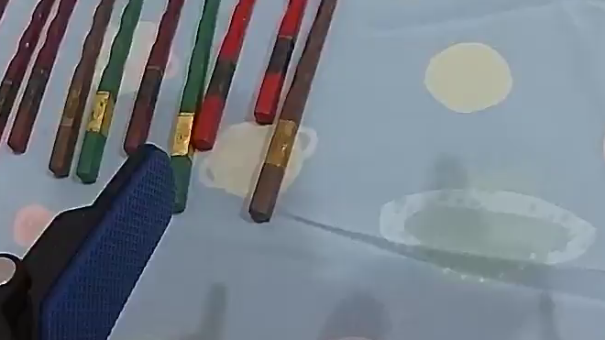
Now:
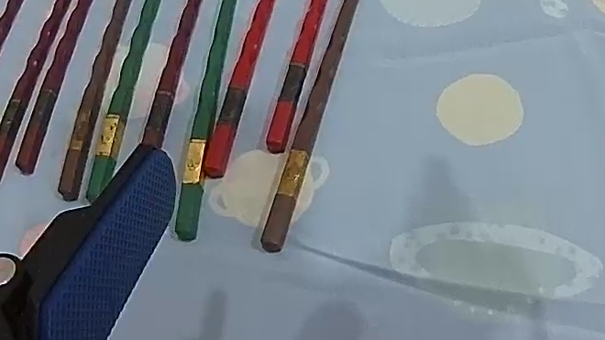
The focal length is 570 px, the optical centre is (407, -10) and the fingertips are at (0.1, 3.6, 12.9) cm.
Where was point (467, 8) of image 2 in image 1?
out of view
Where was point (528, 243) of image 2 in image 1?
[520, 209]
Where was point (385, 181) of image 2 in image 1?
[373, 150]
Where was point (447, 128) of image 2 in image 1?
[436, 96]
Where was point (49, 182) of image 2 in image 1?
[40, 160]
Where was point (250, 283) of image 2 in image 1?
[239, 254]
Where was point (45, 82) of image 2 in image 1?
[37, 62]
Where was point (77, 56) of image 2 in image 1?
[68, 36]
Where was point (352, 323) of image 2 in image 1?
[342, 293]
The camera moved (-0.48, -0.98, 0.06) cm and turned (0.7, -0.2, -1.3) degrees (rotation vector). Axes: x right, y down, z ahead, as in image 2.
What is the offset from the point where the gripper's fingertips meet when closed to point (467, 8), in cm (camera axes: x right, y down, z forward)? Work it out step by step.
Same point in image 1: out of view, so can't triangulate
Depth by eye ≈ 26.9 cm
Right of the camera = (x − centre x) × depth ÷ focal length = (467 − 407) × 26.9 ÷ 570 = 2.8 cm
Down from the camera = (y − centre y) × depth ÷ focal length = (8 − (-10)) × 26.9 ÷ 570 = 0.8 cm
Offset = (right, down, depth) − fingertips = (2.8, 0.8, 26.9) − (0.1, 3.6, 12.9) = (2.7, -2.8, 14.0) cm
Would the fingertips close on that exact spot? no
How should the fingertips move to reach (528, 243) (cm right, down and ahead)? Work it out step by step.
Same point in image 1: (520, 209)
Lens distortion: too large to triangulate
Depth by eye ≈ 18.7 cm
Right of the camera ≈ 4.3 cm
Down from the camera ≈ 9.1 cm
Offset = (right, down, depth) − fingertips = (4.3, 9.1, 18.7) − (0.1, 3.6, 12.9) = (4.2, 5.5, 5.8) cm
Would the fingertips close on that exact spot? no
